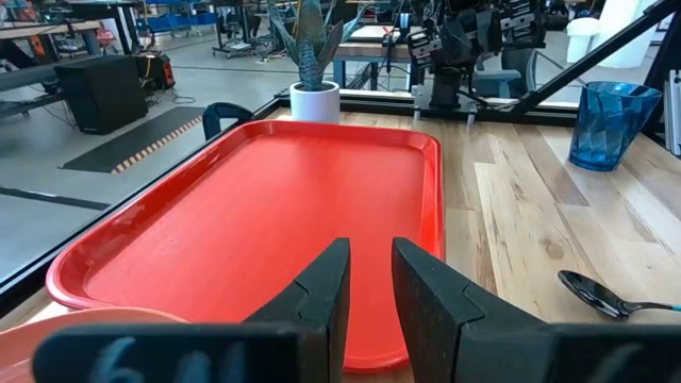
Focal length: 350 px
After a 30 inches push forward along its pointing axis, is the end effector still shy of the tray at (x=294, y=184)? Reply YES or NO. NO
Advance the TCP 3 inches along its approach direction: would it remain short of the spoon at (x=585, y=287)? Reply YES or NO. YES
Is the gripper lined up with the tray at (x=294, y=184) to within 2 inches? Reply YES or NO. NO
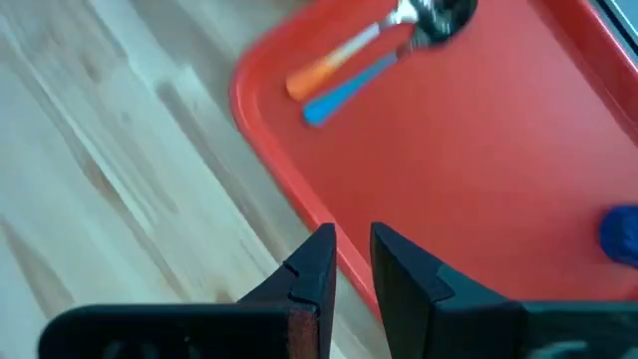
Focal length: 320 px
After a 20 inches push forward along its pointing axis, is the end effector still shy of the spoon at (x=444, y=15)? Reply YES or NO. NO
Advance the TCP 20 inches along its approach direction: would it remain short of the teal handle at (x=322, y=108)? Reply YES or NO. NO
